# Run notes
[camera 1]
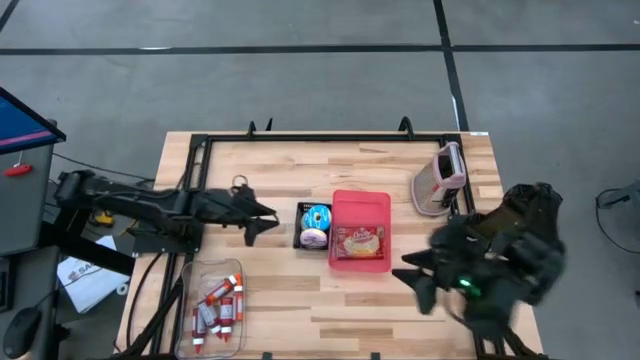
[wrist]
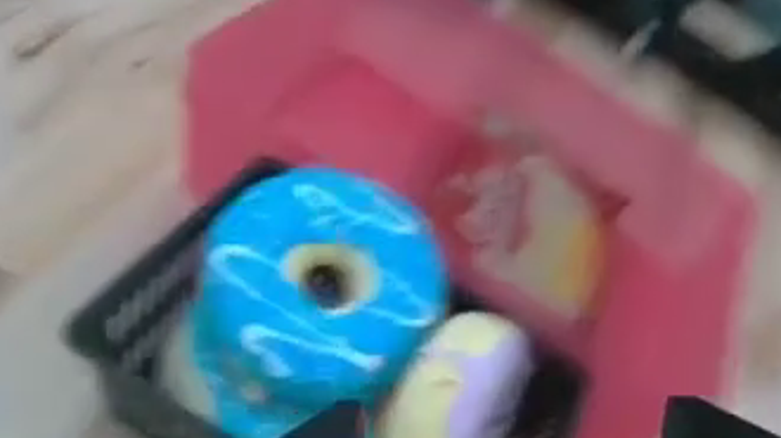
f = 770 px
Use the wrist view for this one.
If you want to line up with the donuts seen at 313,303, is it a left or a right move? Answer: left
